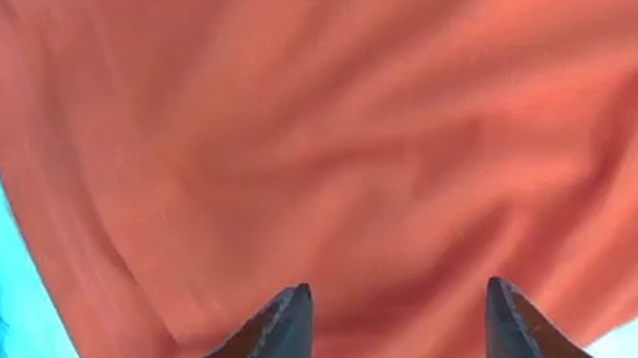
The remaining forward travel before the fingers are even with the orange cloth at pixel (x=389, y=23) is 10.4 centimeters.
